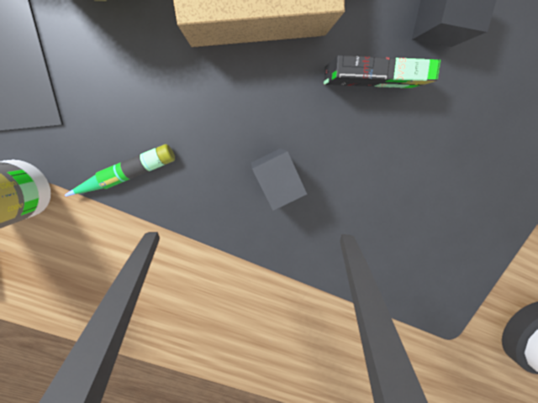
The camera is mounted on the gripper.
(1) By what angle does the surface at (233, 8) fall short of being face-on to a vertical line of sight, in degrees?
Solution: 0
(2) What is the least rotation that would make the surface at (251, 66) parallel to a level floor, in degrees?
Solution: 0
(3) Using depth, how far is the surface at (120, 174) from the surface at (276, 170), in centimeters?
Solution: 14
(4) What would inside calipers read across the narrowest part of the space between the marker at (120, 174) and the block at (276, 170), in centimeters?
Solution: 7
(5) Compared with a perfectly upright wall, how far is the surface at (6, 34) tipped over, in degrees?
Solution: 90
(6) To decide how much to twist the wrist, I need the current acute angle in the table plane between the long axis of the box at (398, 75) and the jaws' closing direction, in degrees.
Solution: 0
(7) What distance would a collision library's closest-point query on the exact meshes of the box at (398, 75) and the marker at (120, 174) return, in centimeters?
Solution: 15
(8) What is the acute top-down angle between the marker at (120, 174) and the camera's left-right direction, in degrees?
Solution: 22
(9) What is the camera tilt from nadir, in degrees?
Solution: 15
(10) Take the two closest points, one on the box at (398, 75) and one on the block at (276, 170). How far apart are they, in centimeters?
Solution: 7
